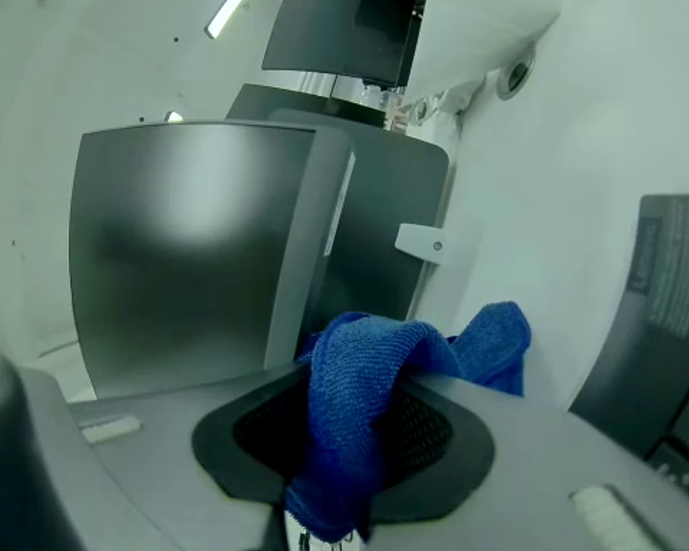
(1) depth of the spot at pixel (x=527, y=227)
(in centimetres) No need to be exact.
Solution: 12 cm, roughly.
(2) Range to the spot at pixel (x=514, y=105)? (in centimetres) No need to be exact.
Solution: Depth: 13 cm.
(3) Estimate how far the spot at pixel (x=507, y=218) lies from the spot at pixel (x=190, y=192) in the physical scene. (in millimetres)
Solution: The distance is about 230 mm.
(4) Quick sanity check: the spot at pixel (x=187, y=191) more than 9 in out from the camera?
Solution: nope
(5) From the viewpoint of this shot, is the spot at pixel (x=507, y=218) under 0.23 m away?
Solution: yep
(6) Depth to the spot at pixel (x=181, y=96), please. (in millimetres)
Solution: Its depth is about 1794 mm.
